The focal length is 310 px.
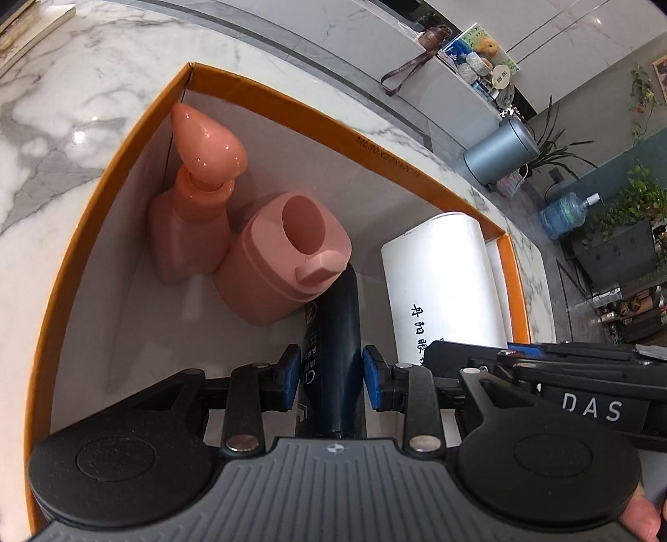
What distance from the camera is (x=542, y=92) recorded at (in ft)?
4.33

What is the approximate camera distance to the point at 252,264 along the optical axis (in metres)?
0.14

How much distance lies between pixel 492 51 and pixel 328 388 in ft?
6.11

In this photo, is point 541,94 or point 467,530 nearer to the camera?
point 467,530

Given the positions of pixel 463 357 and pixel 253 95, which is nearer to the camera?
pixel 253 95

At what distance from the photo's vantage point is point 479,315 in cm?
14.2

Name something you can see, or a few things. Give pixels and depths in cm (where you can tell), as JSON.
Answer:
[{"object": "peach bottle", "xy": [195, 208]}, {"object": "orange-rimmed box", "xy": [291, 104], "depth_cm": 11.0}, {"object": "metal bin", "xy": [498, 154]}, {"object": "white tube", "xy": [441, 287], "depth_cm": 15.5}, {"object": "pink jar", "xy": [288, 259], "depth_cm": 13.8}, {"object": "dark blue bottle", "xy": [335, 341], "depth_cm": 13.5}]

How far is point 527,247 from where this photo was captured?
0.57 meters

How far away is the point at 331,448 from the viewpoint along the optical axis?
0.06 meters

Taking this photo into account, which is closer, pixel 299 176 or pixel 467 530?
pixel 467 530

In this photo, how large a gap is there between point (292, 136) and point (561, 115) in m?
2.23

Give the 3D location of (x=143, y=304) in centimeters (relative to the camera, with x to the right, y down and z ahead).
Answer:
(-10.1, 1.3, 14.0)

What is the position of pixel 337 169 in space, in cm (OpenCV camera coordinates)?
(0.1, -5.3, 14.3)

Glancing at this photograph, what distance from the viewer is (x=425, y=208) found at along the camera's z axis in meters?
0.17

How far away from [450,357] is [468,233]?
0.07m

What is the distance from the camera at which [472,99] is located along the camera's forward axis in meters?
1.31

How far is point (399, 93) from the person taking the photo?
1.37 m

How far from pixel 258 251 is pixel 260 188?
36 millimetres
